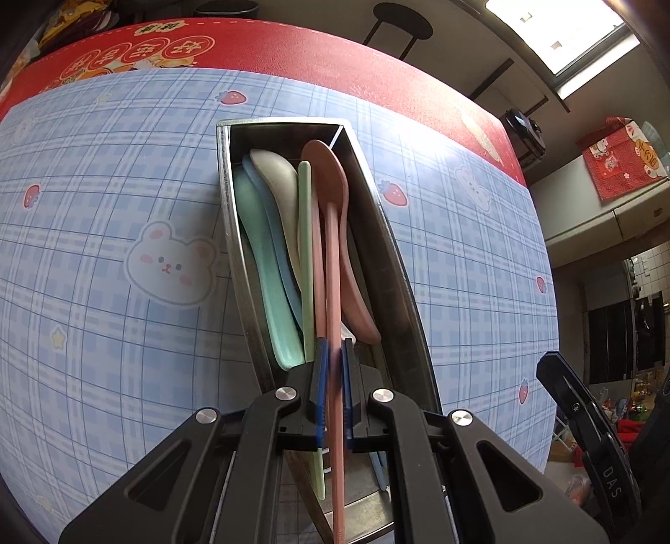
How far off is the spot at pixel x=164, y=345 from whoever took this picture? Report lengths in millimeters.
127 mm
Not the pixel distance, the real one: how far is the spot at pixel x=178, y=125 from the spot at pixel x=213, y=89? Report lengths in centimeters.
6.1 cm
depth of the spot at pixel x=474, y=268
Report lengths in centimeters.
23.2 cm
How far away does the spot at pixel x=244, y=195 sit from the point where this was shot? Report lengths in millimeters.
149 mm
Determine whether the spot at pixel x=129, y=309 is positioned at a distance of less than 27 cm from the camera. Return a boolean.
True
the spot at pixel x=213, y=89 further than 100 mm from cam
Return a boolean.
True
